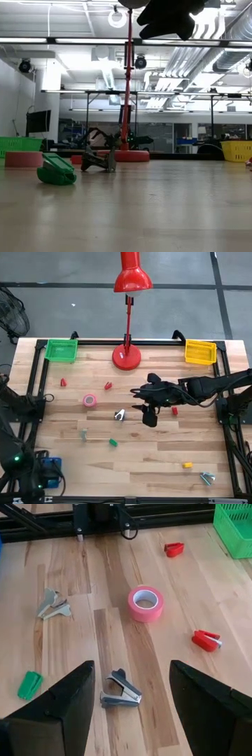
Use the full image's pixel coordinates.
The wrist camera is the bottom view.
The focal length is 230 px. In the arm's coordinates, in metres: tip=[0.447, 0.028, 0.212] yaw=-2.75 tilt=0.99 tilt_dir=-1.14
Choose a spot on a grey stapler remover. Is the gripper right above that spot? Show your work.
Grey stapler remover: pixel (127, 700)
Going straight down, the gripper lands at: (132, 747)
Error right in the image ≈ -0.005 m
Error up in the image ≈ 0.053 m
Image right, in the arm's axes = (cos(yaw), sin(yaw)) = (cos(-2.75), sin(-2.75)) = (-0.924, -0.382)
Image up, in the arm's axes = (-sin(yaw), cos(yaw)) = (0.382, -0.924)
Move = error right · image right + error up · image up = -0.005 · (-0.924, -0.382) + 0.053 · (0.382, -0.924) = (0.025, -0.047) m
New position = tip + move = (0.447, 0.028) + (0.025, -0.047) = (0.472, -0.019) m
Distance to move = √(0.025² + (-0.047)²) = 0.053 m
Lined up (within 0.02 m)? 0.053 ≥ 0.02, so no
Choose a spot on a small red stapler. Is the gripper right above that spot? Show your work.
Small red stapler: pixel (206, 639)
Going straight down, the gripper lands at: (132, 747)
Error right in the image ≈ 0.121 m
Error up in the image ≈ 0.148 m
Image right, in the arm's axes = (cos(yaw), sin(yaw)) = (cos(-2.75), sin(-2.75)) = (-0.924, -0.382)
Image up, in the arm's axes = (-sin(yaw), cos(yaw)) = (0.382, -0.924)
Move = error right · image right + error up · image up = 0.121 · (-0.924, -0.382) + 0.148 · (0.382, -0.924) = (-0.055, -0.183) m
New position = tip + move = (0.447, 0.028) + (-0.055, -0.183) = (0.392, -0.155) m
Distance to move = √((-0.055)² + (-0.183)²) = 0.191 m
Lined up (within 0.02 m)? 0.191 ≥ 0.02, so no
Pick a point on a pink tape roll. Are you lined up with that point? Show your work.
Pink tape roll: pixel (145, 602)
Going straight down, the gripper lands at: (132, 747)
Error right in the image ≈ 0.033 m
Error up in the image ≈ 0.235 m
Image right, in the arm's axes = (cos(yaw), sin(yaw)) = (cos(-2.75), sin(-2.75)) = (-0.924, -0.382)
Image up, in the arm's axes = (-sin(yaw), cos(yaw)) = (0.382, -0.924)
Move = error right · image right + error up · image up = 0.033 · (-0.924, -0.382) + 0.235 · (0.382, -0.924) = (0.059, -0.230) m
New position = tip + move = (0.447, 0.028) + (0.059, -0.230) = (0.506, -0.202) m
Distance to move = √(0.059² + (-0.230)²) = 0.237 m
Lined up (within 0.02 m)? 0.237 ≥ 0.02, so no
